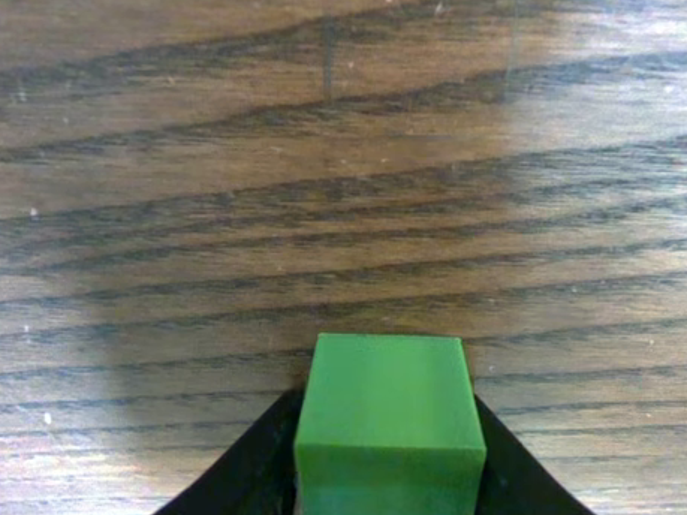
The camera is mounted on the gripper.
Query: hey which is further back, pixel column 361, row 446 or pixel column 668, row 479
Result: Pixel column 668, row 479.
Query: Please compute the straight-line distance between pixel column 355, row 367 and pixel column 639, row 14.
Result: ~6.5 cm.
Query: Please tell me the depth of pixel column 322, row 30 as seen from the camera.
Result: ~6.8 cm.
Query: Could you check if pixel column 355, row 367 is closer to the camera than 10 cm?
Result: Yes.
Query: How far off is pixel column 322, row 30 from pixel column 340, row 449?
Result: ~5.7 cm.
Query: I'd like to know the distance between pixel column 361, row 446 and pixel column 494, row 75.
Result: ~5.5 cm.
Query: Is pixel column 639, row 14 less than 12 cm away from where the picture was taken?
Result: Yes.
